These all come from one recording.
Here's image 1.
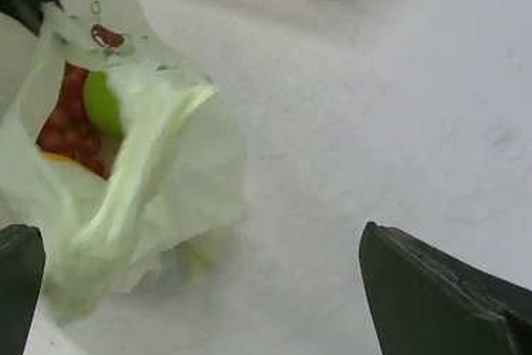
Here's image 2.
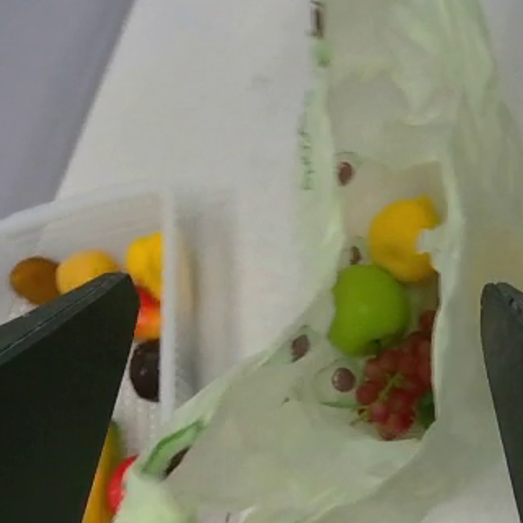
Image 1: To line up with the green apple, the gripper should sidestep left.
